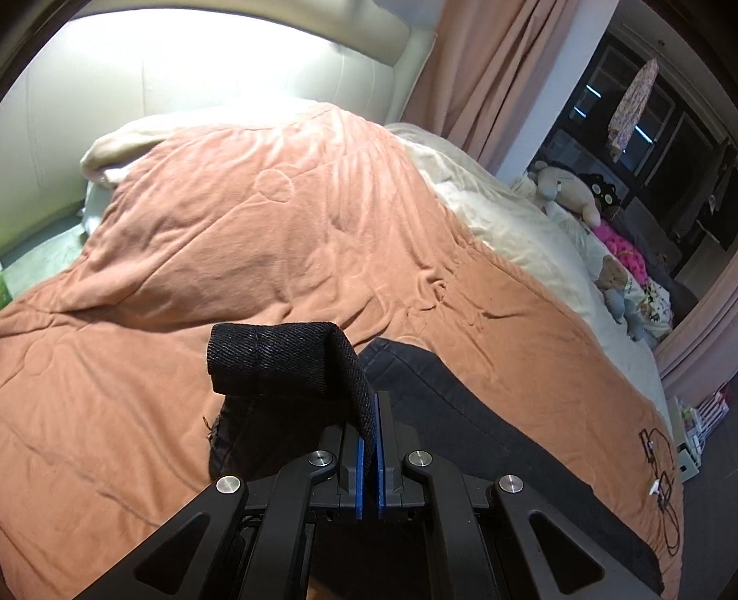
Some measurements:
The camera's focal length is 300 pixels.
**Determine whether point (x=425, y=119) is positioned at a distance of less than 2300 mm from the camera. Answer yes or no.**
Yes.

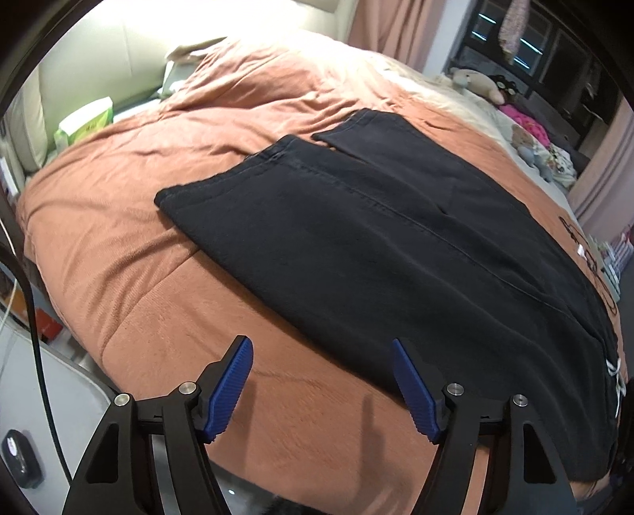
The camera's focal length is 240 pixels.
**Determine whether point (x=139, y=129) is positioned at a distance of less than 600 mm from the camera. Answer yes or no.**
Yes.

